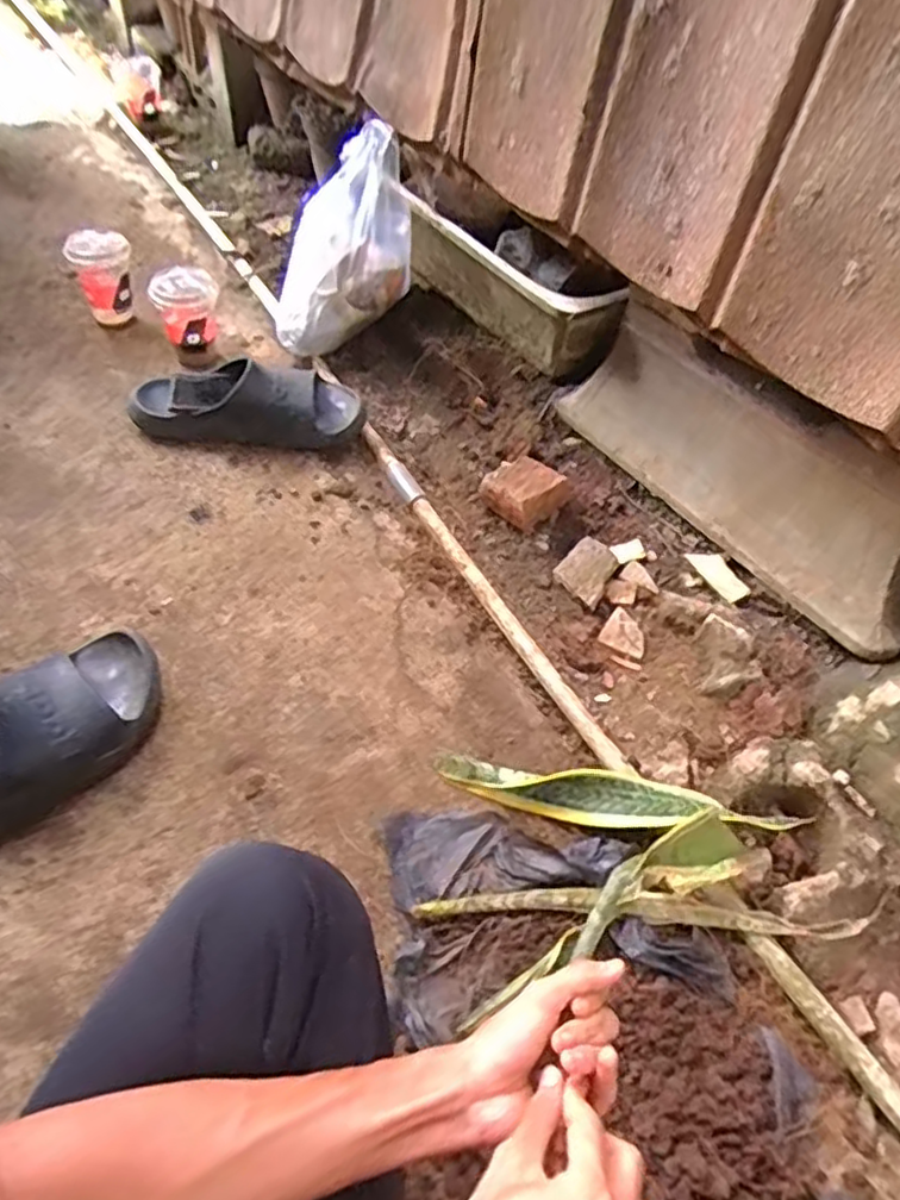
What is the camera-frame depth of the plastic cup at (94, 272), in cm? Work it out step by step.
Edge pixels: (82, 229), (128, 324)
Physical size across the view ≈ 15.6 cm
Size in the image = √((128 - 82)² + (324 - 229)²) = 106 px
Focal length ≈ 760 px
Depth = focal length · physical size / size in the image = 760 · 15.6 / 106 = 111.8 cm
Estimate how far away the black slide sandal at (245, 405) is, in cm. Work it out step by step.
Edge pixels: (130, 397), (365, 411)
Physical size across the view ≈ 31.1 cm
Size in the image = √((365 - 130)² + (411 - 397)²) = 235 px
Depth = focal length · physical size / size in the image = 760 · 31.1 / 235 = 100.6 cm
